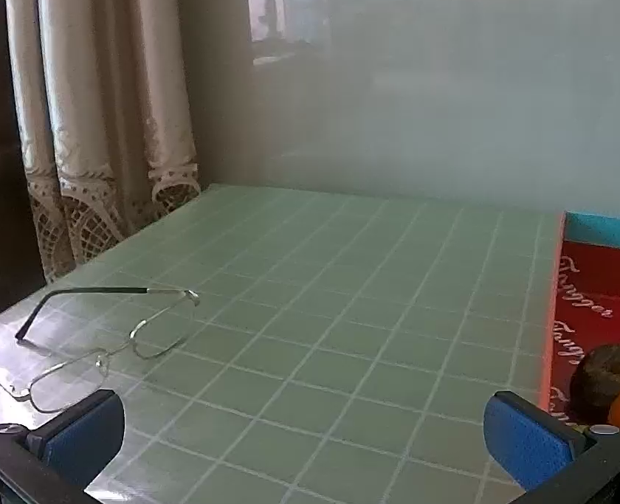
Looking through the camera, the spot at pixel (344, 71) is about 56.2 centimeters away.
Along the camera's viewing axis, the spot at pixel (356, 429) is 24.6 centimeters out.
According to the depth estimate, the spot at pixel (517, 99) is 49.1 centimeters from the camera.
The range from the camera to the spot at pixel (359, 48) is 54.4 centimeters.
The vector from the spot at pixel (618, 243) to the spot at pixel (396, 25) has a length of 31.7 centimeters.
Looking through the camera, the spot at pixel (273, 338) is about 32.2 centimeters away.
